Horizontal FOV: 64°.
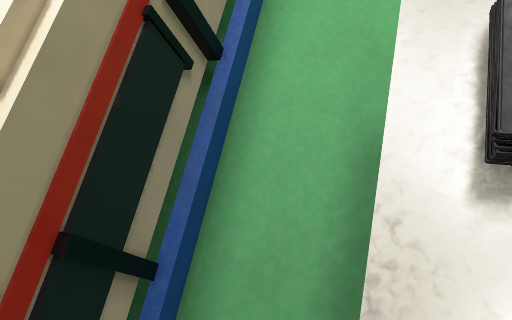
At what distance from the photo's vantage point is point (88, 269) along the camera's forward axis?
6.358 feet

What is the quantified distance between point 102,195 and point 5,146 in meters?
0.527

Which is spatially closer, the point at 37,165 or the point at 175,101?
the point at 37,165

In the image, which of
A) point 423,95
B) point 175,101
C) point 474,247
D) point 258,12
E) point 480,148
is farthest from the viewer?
point 258,12

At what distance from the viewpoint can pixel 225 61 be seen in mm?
2814

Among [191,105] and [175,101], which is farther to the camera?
[191,105]

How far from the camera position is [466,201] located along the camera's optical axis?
1.353m

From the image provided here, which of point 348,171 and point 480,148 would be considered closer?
point 480,148

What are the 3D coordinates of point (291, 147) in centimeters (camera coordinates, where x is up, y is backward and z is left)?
(7.9, -258.5, -22.3)

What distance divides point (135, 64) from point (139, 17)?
255 mm

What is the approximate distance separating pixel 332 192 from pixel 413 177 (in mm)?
953

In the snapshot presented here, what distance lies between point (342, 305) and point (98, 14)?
1864 mm

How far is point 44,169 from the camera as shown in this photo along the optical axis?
1718 millimetres

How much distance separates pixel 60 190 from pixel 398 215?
54.49 inches

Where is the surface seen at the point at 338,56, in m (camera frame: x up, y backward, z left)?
(0.691, -2.745, -0.551)

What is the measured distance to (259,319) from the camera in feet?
7.301

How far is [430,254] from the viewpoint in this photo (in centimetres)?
132.4

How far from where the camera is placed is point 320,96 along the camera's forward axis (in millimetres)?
2665

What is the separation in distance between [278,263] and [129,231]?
0.843m

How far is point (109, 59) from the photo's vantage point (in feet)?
6.500

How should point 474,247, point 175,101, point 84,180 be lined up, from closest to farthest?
point 474,247 → point 84,180 → point 175,101

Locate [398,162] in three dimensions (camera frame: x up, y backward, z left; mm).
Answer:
(-9, -1480, -513)

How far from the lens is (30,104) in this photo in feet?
5.359
